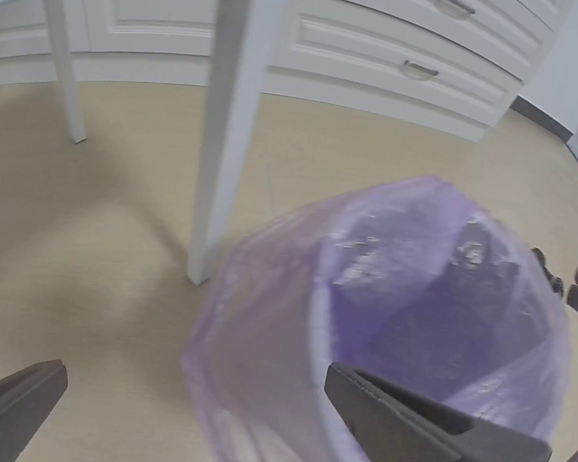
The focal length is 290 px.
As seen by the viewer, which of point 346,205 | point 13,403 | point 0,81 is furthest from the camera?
point 0,81

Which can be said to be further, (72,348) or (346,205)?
(72,348)

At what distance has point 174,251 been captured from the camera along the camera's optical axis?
38.3cm

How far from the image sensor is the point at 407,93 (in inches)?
29.20

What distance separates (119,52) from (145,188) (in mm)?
376

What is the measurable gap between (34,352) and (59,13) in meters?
0.466

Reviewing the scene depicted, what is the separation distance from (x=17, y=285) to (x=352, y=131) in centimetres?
75.3

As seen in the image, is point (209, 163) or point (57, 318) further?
point (57, 318)

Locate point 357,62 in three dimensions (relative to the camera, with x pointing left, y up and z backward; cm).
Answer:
(-18.5, 39.5, -65.1)

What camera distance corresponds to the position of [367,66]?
66.2cm

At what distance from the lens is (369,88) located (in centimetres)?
72.6

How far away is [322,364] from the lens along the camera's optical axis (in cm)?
12.8

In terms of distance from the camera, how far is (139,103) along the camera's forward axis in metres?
0.540

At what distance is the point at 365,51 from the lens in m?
0.625

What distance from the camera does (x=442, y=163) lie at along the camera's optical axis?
77.1 cm

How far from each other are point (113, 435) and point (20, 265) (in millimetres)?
267

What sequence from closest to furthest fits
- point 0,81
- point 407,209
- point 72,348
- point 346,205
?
point 346,205 → point 407,209 → point 72,348 → point 0,81

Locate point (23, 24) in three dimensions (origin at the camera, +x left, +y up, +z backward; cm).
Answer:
(53.5, 47.3, -35.3)

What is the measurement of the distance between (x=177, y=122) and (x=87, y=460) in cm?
59.2

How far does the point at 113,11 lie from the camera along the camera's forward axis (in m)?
0.418

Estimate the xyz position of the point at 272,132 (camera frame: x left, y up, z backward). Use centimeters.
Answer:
(2.8, 21.1, -60.8)

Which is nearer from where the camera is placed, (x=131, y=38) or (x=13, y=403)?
(x=13, y=403)

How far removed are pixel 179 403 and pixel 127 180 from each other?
35.2 cm
